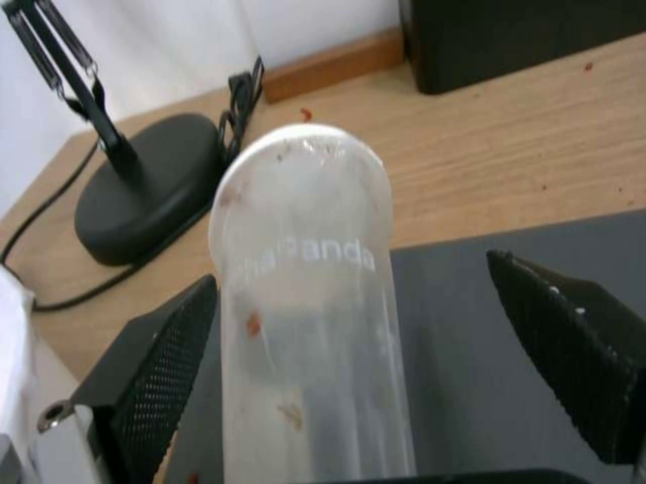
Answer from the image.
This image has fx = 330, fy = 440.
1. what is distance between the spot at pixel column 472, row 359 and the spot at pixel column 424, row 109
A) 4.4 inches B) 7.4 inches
B
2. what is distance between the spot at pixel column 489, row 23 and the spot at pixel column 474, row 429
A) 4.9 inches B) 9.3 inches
B
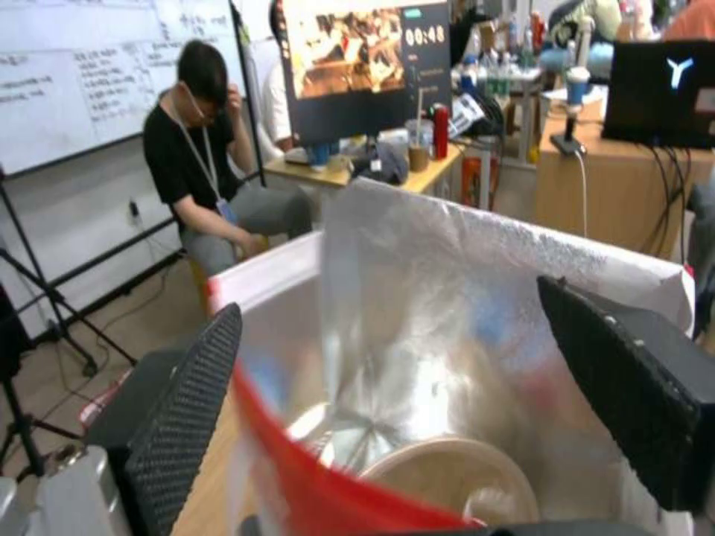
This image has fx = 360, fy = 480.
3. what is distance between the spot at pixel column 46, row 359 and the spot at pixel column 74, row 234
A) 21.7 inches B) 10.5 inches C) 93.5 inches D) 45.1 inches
A
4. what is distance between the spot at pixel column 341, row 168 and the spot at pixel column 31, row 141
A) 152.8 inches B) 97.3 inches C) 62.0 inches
C
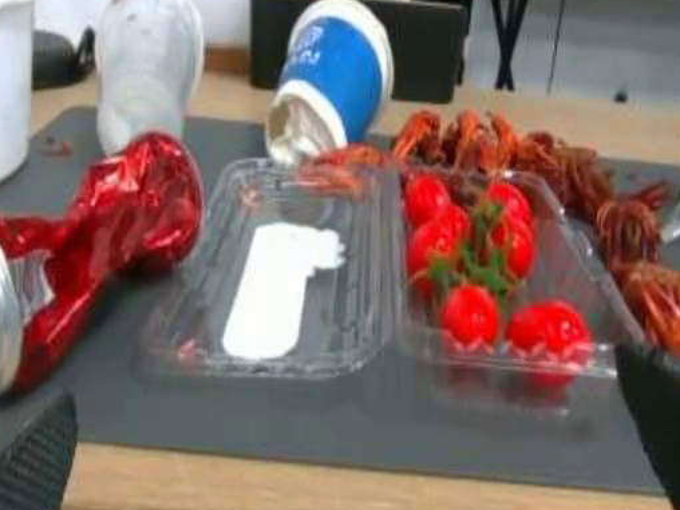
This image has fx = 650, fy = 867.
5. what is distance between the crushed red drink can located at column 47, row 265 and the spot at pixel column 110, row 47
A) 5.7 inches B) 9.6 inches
B
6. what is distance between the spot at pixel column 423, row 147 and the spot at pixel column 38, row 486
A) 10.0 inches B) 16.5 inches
B
